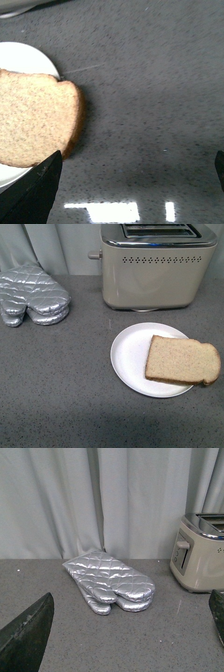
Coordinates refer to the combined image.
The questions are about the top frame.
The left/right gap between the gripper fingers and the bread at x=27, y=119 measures 110 millimeters to the left.
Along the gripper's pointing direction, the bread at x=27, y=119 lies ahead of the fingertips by 96 millimeters.
